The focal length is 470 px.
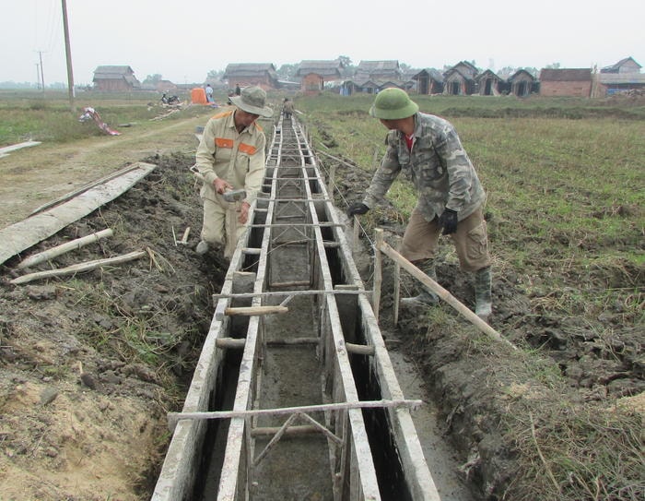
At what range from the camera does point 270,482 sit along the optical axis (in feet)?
9.73

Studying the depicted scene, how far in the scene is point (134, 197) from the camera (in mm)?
5836

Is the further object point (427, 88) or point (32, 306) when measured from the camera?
point (427, 88)

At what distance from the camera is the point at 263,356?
3836 millimetres

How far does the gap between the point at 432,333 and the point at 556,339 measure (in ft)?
2.95

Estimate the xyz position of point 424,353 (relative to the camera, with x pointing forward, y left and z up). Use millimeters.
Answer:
(3846, -827, -839)

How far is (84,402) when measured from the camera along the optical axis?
8.30ft

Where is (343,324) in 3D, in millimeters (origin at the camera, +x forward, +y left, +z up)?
(3977, -174, -619)

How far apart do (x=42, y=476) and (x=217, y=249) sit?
3.57 metres

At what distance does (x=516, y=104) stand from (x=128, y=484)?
1405 inches

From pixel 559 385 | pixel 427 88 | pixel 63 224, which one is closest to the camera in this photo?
pixel 559 385

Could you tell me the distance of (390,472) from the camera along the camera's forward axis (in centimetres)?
279

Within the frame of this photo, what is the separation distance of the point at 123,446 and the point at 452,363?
2.22 meters

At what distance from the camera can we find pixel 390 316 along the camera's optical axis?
4.54 metres

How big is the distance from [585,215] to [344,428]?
224 inches

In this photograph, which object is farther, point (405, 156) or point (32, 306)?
point (405, 156)

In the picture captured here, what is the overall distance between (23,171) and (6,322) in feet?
18.5

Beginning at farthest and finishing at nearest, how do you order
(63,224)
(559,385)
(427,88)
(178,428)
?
1. (427,88)
2. (63,224)
3. (559,385)
4. (178,428)

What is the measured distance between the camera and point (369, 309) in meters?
3.47

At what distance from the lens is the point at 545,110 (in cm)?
2619

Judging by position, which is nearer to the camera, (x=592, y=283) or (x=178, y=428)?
(x=178, y=428)

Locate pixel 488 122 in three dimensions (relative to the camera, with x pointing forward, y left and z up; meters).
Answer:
(22.06, -7.75, 5.97)

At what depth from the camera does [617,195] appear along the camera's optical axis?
790 centimetres
